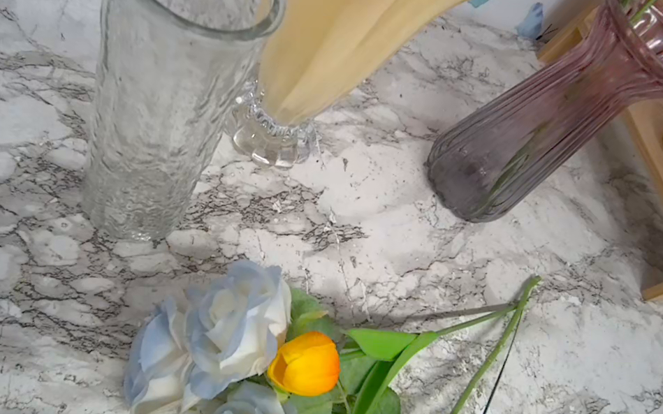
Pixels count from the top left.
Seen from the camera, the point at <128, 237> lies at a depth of 12.8in.
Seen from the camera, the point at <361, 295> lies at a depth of 16.0in.
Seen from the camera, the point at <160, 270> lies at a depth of 12.9in.
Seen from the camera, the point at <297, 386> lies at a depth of 9.6in.
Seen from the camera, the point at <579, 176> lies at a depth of 26.1in.
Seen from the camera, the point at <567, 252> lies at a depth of 22.7in.
